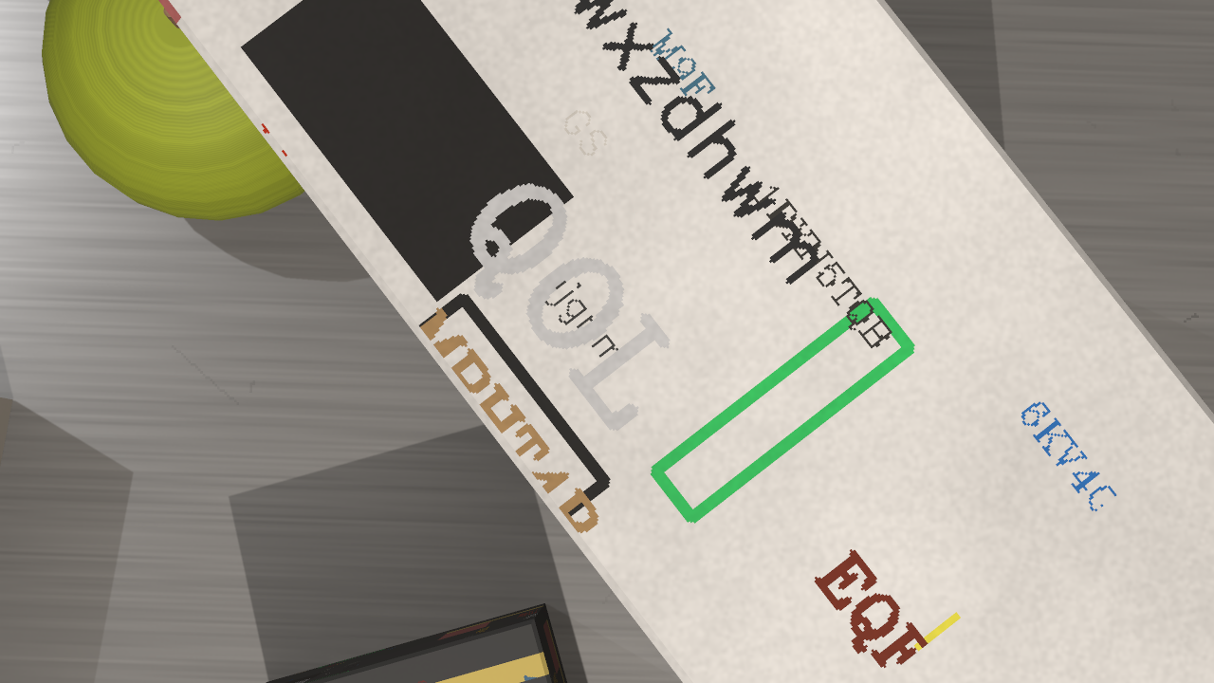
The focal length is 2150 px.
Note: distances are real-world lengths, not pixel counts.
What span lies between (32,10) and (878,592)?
1.152ft

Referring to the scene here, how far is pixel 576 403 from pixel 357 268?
0.295 metres

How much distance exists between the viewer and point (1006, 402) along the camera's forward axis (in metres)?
0.208

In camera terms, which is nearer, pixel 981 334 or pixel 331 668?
pixel 981 334

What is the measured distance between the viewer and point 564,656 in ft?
1.608

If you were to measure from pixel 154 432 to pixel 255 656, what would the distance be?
0.057m

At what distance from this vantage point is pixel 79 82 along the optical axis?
44.3 cm

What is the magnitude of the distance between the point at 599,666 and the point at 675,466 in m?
0.289

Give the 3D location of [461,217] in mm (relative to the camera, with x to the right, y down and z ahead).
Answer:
(-14, -12, 210)

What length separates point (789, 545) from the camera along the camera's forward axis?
0.207 meters

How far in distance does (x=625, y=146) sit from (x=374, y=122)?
25mm

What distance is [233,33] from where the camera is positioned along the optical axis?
0.692ft

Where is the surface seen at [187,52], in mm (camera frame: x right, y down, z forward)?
(-85, -58, 435)

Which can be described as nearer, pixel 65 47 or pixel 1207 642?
pixel 1207 642

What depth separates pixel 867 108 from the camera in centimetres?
21.0

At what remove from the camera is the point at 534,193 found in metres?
0.210

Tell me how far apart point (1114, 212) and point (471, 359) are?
1.047 ft

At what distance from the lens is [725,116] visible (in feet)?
0.690

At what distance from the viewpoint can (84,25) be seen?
44.0 centimetres

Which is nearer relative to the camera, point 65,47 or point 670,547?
point 670,547

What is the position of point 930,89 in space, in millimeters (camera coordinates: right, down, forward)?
(32, -25, 210)
